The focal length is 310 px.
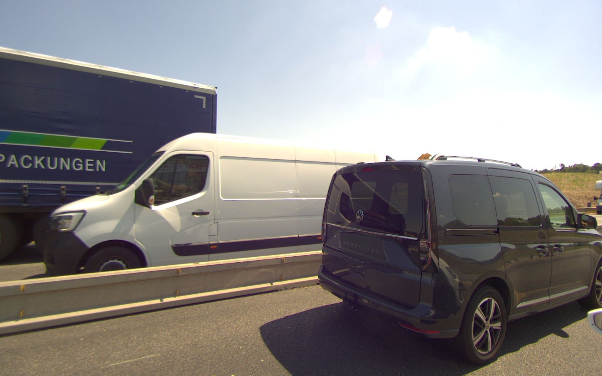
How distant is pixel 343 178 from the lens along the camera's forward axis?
213cm

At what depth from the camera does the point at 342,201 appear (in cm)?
211

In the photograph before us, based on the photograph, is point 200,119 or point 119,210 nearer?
point 119,210

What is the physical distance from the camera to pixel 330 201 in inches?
80.4

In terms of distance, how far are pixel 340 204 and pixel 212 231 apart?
331 cm

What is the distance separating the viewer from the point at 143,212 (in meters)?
4.50

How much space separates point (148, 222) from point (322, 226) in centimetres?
347

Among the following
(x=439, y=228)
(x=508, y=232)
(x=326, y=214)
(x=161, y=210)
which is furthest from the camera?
(x=161, y=210)

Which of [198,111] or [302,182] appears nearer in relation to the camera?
[302,182]

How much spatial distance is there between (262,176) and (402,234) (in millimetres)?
3443

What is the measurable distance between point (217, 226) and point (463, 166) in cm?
363

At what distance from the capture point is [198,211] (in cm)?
484

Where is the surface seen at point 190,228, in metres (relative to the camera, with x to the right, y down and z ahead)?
(-1.74, 0.57, 4.76)

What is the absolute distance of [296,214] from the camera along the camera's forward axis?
79.5 inches

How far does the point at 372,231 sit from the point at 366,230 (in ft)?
0.27

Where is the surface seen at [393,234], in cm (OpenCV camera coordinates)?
(64, 30, 220)

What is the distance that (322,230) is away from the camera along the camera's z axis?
2.04m

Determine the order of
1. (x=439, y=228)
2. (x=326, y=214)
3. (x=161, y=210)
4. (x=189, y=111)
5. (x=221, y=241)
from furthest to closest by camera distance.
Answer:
(x=189, y=111)
(x=221, y=241)
(x=161, y=210)
(x=439, y=228)
(x=326, y=214)

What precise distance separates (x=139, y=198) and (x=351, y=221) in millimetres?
4329

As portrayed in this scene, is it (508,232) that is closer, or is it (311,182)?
(311,182)

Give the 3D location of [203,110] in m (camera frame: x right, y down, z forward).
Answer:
(-2.51, -1.93, 7.73)

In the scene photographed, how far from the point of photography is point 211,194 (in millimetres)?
4695

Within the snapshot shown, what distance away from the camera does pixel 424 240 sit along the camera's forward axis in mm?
2450
